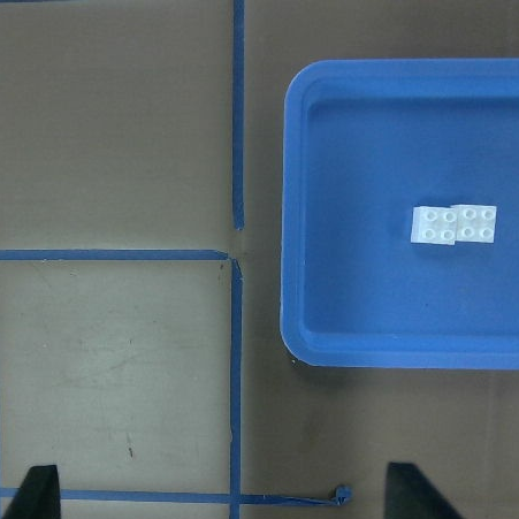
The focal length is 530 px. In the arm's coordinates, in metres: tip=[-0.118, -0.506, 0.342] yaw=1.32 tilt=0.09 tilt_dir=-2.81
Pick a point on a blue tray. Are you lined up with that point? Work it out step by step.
Blue tray: at (389, 137)
Where the gripper would land: (218, 324)
Offset right in the picture ~ 0.160 m
Offset up in the picture ~ 0.171 m
Picture right, in the arm's axes = (cos(yaw), sin(yaw)) = (cos(1.32), sin(1.32)) = (0.248, 0.969)
Picture up, in the arm's axes = (-sin(yaw), cos(yaw)) = (-0.969, 0.248)
Move = offset right * picture right + offset up * picture up = 0.160 * (0.248, 0.969) + 0.171 * (-0.969, 0.248) = (-0.126, 0.197) m
Target = tip + move = (-0.118, -0.506) + (-0.126, 0.197) = (-0.244, -0.309) m
Distance to move = sqrt((-0.126)**2 + 0.197**2) = 0.234 m
Lined up (within 0.02 m)? 0.234 >= 0.02, so no
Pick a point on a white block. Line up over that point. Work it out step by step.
White block: at (435, 223)
Where the gripper would land: (218, 324)
Offset right in the picture ~ 0.193 m
Offset up in the picture ~ 0.090 m
Picture right, in the arm's axes = (cos(yaw), sin(yaw)) = (cos(1.32), sin(1.32)) = (0.248, 0.969)
Picture up, in the arm's axes = (-sin(yaw), cos(yaw)) = (-0.969, 0.248)
Move = offset right * picture right + offset up * picture up = 0.193 * (0.248, 0.969) + 0.090 * (-0.969, 0.248) = (-0.039, 0.209) m
Target = tip + move = (-0.118, -0.506) + (-0.039, 0.209) = (-0.157, -0.297) m
Distance to move = sqrt((-0.039)**2 + 0.209**2) = 0.213 m
Lined up already (within 0.02 m)? 0.213 >= 0.02, so no
